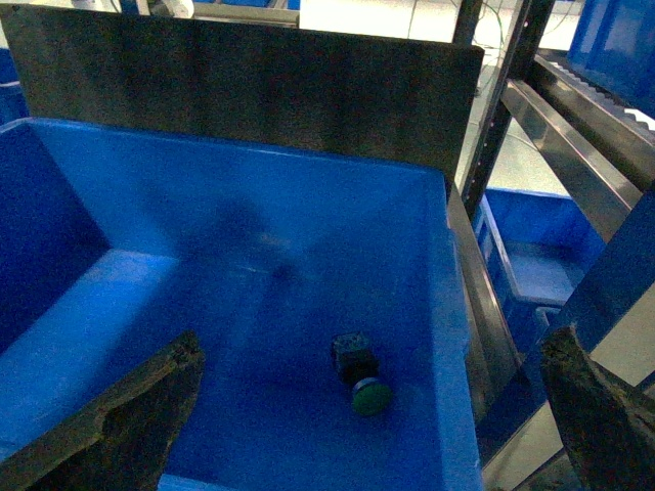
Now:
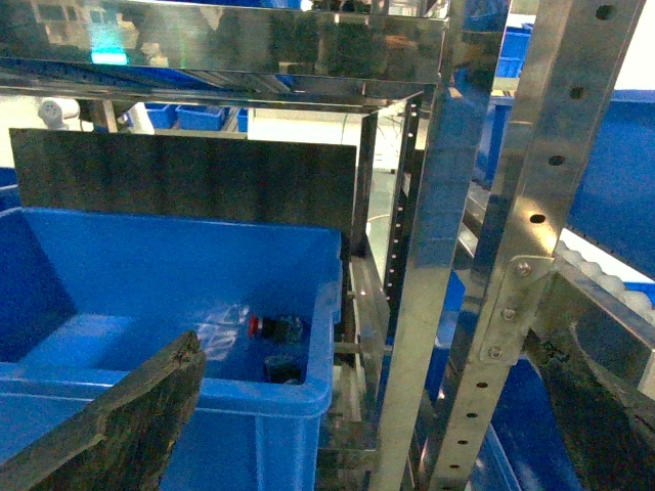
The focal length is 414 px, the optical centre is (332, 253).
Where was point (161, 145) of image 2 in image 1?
[200, 36]
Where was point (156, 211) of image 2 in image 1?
[195, 129]
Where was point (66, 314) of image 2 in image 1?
[98, 248]
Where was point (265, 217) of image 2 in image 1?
[339, 146]
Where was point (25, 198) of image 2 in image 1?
[32, 104]
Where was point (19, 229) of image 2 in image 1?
[29, 146]
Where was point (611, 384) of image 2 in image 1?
on the gripper
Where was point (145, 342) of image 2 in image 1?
[188, 293]
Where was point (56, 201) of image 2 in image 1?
[70, 109]
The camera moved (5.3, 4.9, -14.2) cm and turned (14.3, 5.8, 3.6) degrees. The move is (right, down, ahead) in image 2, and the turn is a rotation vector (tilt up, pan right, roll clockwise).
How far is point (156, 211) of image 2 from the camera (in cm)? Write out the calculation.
In image 1: (195, 129)
Lens distortion: small
With the camera's turn undone = (195, 129) rotated by (-14.3, -5.8, -3.6) degrees = (149, 243)
Disparity in y = 243 − 211 = 32 px
Pixels from centre = 243 − 253 = -10 px
Depth = (focal length × move down − pixels from centre × move ahead) / disparity = (414 × 4.9 − (-10) × (-14.2)) / 32 = (2028.6 − 142) / 32 = 1886.6 / 32 = 59.0 cm
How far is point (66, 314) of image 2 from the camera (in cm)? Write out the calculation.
In image 1: (98, 248)
Lens distortion: small
With the camera's turn undone = (98, 248) rotated by (-14.3, -5.8, -3.6) degrees = (33, 374)
Disparity in y = 374 − 314 = 60 px
Pixels from centre = 374 − 253 = 121 px
Depth = (focal length × move down − pixels from centre × move ahead) / disparity = (414 × 4.9 − 121 × (-14.2)) / 60 = (2028.6 − (-1718.2)) / 60 = 3746.8 / 60 = 62.4 cm
